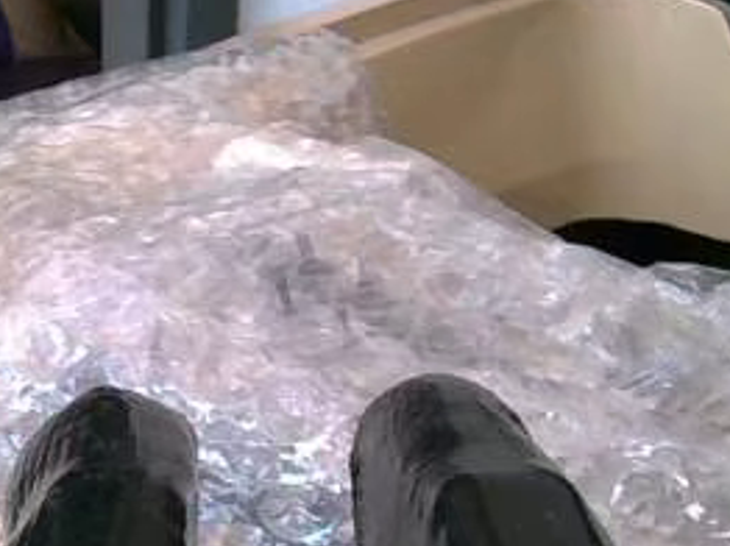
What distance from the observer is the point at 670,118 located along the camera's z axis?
18.41 inches

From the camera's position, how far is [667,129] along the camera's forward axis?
1.538 ft

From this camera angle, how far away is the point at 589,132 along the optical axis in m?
0.455

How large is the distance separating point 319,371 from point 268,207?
0.058 metres

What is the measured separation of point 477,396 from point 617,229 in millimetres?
395

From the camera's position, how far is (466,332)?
187mm

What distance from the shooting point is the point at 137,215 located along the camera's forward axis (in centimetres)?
22.6

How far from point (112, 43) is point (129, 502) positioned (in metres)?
0.771

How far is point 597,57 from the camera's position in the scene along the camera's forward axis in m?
0.453

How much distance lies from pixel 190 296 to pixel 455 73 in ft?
0.710

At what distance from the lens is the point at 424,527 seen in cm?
7.6

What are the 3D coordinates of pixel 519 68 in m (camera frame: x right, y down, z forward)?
(0.053, -0.072, 0.419)

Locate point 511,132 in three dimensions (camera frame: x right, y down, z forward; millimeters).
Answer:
(51, -50, 422)

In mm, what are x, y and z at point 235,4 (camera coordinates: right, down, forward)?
(-95, -195, 835)

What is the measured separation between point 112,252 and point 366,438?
0.391 feet

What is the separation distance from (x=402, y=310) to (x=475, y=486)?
0.116 metres

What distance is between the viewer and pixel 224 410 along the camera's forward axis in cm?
17.0

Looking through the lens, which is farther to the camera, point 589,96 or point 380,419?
point 589,96

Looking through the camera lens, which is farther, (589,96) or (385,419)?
(589,96)

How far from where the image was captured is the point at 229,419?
0.552 feet
